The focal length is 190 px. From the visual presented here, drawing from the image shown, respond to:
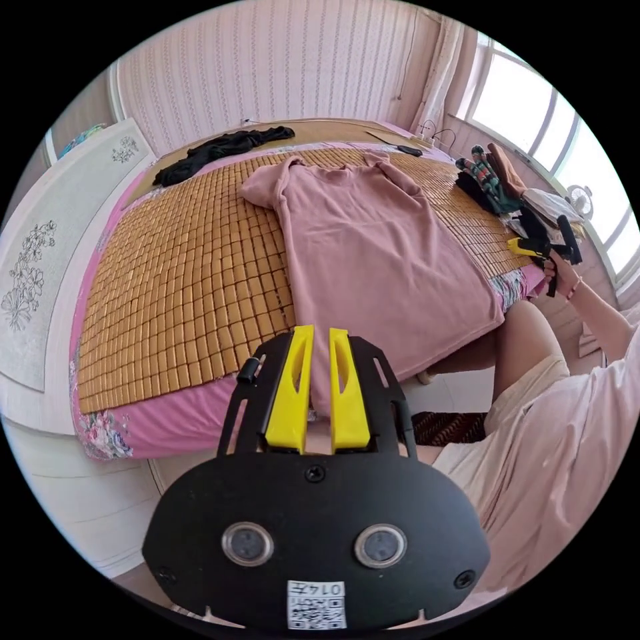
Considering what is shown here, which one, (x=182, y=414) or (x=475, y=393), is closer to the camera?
(x=182, y=414)

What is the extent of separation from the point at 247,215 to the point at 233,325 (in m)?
0.33

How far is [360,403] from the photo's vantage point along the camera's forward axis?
7.5cm

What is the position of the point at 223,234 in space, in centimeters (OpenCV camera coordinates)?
(-26.0, -24.2, 42.5)

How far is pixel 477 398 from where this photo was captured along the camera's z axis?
85.4 cm

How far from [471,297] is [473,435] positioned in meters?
0.36

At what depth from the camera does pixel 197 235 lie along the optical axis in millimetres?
428

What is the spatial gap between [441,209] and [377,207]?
11.31 inches

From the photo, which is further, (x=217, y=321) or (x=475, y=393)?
(x=475, y=393)

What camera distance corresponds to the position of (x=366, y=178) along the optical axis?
0.55 metres

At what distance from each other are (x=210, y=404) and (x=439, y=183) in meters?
1.17

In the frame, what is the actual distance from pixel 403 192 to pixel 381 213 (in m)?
0.15

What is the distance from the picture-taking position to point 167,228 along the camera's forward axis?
44.9cm

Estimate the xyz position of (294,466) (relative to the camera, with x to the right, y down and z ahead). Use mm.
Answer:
(-8, 43, 48)

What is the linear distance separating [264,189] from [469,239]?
0.67 m

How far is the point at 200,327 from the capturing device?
330 millimetres

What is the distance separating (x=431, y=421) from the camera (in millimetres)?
538

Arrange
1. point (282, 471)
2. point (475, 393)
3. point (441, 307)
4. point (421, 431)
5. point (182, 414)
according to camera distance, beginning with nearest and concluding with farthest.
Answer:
1. point (282, 471)
2. point (182, 414)
3. point (441, 307)
4. point (421, 431)
5. point (475, 393)

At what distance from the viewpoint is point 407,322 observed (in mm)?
355

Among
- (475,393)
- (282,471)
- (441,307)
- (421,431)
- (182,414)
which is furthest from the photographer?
(475,393)

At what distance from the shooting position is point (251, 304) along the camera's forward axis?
353 mm

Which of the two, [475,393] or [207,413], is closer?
[207,413]

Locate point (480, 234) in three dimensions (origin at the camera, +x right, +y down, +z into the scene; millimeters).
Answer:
(594, -344, 505)
